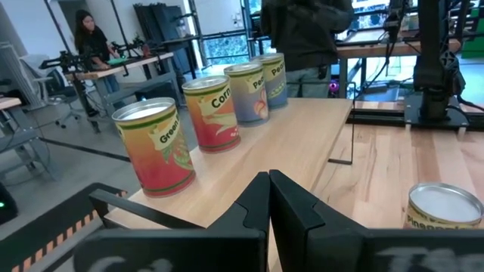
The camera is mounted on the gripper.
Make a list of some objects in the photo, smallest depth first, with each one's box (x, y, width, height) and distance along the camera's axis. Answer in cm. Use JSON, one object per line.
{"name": "corn can", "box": [112, 97, 84, 100], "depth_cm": 24.8}
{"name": "corn can", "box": [403, 183, 81, 47], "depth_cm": 27.8}
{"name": "corn can", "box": [182, 76, 58, 77], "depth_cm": 32.6}
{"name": "corn can", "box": [224, 62, 45, 64], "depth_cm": 39.3}
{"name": "corn can", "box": [252, 53, 35, 57], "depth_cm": 43.9}
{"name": "white office chair", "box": [20, 54, 63, 74], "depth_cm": 373.0}

